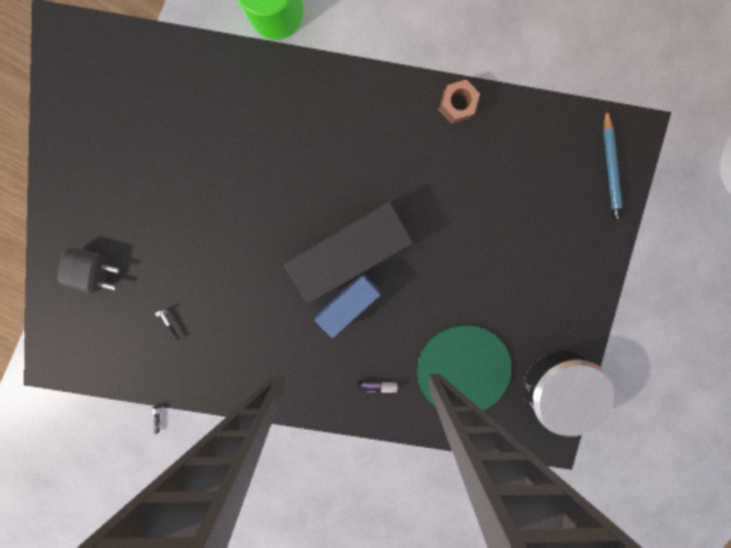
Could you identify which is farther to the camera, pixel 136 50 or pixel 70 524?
pixel 70 524

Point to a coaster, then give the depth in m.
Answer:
(467, 364), 0.396 m

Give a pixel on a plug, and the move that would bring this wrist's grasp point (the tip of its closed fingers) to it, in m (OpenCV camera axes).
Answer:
(84, 270), offset (-0.281, -0.037, 0.248)

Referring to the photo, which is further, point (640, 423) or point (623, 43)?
point (640, 423)

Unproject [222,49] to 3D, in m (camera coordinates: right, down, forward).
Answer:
(-0.142, -0.222, 0.352)

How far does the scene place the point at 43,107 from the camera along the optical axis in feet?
1.181

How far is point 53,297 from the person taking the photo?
389 millimetres

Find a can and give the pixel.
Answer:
(568, 393)

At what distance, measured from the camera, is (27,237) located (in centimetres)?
37.9

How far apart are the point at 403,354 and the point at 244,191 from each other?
245 mm

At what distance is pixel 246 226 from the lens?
1.238 ft

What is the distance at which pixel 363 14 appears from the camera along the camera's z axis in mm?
347

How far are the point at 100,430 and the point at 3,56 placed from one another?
1147 millimetres

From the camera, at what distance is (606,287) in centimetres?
38.7

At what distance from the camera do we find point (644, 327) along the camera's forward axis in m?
0.393

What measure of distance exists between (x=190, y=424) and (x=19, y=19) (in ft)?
4.023

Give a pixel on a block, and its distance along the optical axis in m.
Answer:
(349, 253), 0.353 m

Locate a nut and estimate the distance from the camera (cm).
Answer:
(463, 92), 34.9 cm

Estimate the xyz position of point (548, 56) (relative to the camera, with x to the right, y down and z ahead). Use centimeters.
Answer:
(18.2, -21.6, 35.2)

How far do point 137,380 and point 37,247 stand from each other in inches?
6.97

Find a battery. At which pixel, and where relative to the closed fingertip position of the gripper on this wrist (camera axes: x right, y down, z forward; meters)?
[377, 387], offset (0.016, 0.092, 0.281)

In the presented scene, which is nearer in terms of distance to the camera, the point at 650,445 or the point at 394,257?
the point at 394,257

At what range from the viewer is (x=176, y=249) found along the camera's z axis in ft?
1.250
